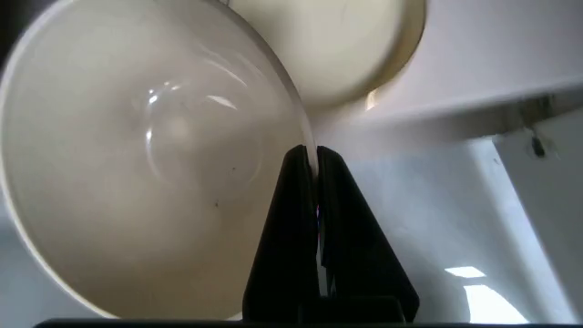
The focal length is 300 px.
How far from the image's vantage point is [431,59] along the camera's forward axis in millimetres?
201

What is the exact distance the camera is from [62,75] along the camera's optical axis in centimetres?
14.7

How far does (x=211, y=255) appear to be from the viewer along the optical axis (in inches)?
6.66

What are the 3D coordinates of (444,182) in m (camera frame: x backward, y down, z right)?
(-0.573, 0.038, 0.300)

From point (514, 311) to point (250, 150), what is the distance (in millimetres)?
614

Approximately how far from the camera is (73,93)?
0.507 ft

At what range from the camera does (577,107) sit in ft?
0.926

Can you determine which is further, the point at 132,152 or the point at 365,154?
the point at 365,154

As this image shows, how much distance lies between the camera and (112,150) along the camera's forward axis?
0.176 meters

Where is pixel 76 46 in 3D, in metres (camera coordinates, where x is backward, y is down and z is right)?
(-0.143, -0.056, -0.102)

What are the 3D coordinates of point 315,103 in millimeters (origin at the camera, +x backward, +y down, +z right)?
(-224, -44, 20)

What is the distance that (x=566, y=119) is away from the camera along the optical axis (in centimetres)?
30.4

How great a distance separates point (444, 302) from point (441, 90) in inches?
20.43

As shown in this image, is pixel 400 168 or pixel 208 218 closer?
pixel 208 218

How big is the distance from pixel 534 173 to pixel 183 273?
46.9 centimetres

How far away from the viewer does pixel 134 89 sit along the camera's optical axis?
172mm

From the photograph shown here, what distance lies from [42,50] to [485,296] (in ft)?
2.270

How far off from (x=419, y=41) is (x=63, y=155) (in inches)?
8.90

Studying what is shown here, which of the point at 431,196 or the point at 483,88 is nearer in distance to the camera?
the point at 483,88

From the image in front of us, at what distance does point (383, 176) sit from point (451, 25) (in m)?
0.434

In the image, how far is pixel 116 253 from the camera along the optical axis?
162mm
